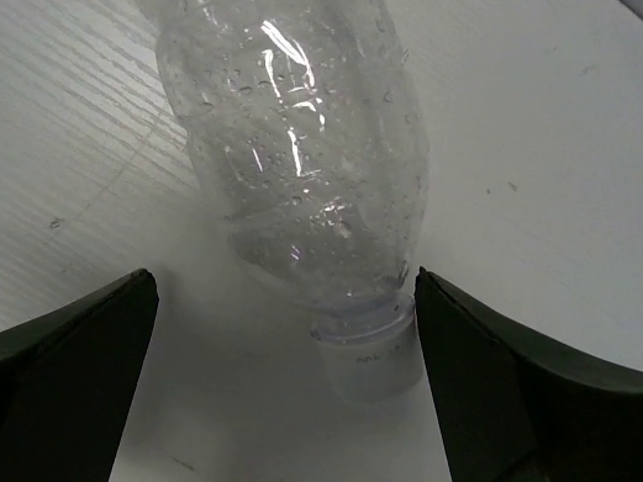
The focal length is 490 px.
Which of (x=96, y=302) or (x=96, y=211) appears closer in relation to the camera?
(x=96, y=302)

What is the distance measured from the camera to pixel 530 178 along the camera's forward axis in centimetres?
18.5

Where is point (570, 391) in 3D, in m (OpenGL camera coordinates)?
(0.033, -0.020, -0.065)

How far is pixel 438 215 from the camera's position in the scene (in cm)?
18.0

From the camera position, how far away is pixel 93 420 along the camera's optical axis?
105 mm

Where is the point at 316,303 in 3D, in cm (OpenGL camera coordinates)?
(-0.2, -1.9, -14.6)

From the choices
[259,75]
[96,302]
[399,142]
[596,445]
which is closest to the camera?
[596,445]

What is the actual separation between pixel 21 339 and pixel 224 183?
0.077 m

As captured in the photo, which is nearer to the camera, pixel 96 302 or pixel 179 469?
pixel 96 302

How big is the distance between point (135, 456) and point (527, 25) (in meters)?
0.212

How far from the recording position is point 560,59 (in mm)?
181

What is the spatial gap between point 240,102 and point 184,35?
2.9 centimetres

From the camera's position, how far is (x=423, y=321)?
0.460 feet

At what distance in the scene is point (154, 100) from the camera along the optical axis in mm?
156

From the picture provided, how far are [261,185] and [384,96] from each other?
0.052 meters

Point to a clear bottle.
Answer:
[293, 134]

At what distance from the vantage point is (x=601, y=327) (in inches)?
7.88

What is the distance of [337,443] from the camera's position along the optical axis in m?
0.185
